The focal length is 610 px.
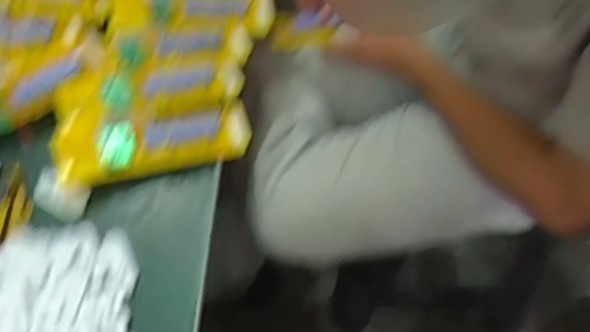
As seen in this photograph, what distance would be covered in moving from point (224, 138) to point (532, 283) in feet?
3.38

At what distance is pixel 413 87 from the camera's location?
713 millimetres

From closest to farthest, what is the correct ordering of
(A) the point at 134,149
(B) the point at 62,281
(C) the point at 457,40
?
(B) the point at 62,281 < (A) the point at 134,149 < (C) the point at 457,40

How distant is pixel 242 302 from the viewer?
117.4cm

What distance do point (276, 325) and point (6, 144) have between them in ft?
2.56

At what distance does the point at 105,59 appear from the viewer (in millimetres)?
571

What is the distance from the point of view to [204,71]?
0.57m

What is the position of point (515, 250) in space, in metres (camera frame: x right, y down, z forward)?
(0.452, 0.174, 1.253)

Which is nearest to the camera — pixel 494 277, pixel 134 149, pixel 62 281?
pixel 62 281

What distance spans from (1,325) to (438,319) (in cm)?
90.6

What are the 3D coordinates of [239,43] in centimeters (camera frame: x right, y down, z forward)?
(-5.5, -12.1, 60.2)

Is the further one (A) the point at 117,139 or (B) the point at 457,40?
(B) the point at 457,40

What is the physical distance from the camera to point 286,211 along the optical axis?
736mm

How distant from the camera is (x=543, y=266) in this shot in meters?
1.28

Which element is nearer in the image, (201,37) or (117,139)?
(117,139)

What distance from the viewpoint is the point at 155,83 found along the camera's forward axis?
1.817 ft

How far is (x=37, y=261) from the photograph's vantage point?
468mm

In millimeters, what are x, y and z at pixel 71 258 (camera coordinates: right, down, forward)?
(-174, 72, 474)

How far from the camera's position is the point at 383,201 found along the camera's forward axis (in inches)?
26.96

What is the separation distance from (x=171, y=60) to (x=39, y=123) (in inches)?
5.17

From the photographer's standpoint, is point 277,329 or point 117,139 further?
point 277,329

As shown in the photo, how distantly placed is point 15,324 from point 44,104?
0.666 feet

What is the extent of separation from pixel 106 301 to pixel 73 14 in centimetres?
29.6
